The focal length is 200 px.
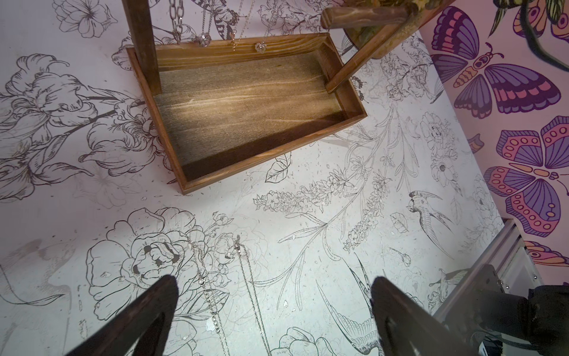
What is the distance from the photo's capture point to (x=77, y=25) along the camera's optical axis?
0.223 metres

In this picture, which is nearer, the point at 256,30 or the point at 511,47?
the point at 256,30

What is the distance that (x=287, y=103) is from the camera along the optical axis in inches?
12.40

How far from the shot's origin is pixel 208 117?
0.846ft

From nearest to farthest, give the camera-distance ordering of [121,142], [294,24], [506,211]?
[121,142] → [294,24] → [506,211]

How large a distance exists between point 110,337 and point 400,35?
541 mm

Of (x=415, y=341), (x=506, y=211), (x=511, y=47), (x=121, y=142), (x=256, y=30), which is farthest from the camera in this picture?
(x=506, y=211)

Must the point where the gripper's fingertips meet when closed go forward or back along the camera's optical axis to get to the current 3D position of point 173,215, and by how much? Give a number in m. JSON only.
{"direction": "forward", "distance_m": 0.125}

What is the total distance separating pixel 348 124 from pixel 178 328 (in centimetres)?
32.2

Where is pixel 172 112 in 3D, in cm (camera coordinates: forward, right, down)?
(24.1, -12.4, -7.0)

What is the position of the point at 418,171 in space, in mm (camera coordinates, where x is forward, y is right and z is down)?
(419, 301, -6)

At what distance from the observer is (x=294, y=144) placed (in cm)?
25.9

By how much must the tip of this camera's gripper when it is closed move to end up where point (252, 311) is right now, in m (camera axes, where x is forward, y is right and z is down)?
(0.136, -0.027, 0.098)

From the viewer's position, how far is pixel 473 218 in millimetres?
464

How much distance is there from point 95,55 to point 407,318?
341 millimetres

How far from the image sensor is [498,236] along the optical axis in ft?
1.599

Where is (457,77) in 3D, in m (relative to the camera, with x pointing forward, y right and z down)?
(0.558, 0.511, -0.253)

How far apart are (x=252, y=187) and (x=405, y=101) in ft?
1.387

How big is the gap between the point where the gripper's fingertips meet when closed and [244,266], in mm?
157

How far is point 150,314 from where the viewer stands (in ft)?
0.235

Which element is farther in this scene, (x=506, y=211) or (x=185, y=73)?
(x=506, y=211)

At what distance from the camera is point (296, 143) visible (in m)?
0.261

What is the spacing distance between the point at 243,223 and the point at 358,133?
0.265m

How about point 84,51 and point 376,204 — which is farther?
point 376,204

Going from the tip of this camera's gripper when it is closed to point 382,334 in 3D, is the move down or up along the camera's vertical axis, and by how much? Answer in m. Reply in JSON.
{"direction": "down", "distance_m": 0.017}

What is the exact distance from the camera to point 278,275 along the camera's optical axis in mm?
252

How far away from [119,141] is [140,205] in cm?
6.8
